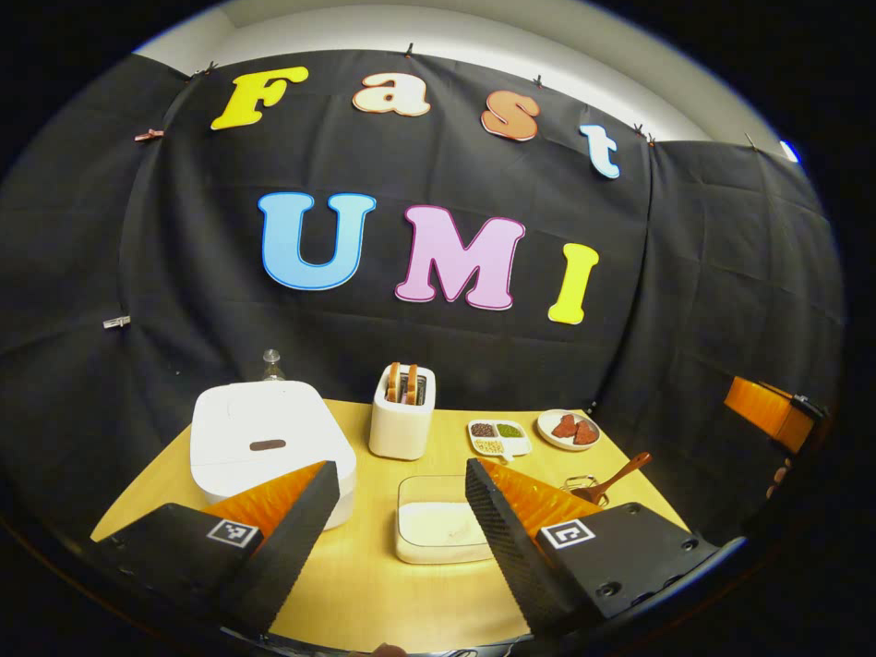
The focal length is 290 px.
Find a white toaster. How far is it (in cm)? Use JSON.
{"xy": [403, 412], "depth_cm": 55.6}
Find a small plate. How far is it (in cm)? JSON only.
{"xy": [568, 428], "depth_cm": 70.4}
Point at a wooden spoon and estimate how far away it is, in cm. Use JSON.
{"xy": [619, 477], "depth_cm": 34.5}
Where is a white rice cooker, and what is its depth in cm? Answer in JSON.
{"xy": [264, 440], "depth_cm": 37.6}
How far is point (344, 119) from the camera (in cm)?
65.3
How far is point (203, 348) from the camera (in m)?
0.814
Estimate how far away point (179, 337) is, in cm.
77.9
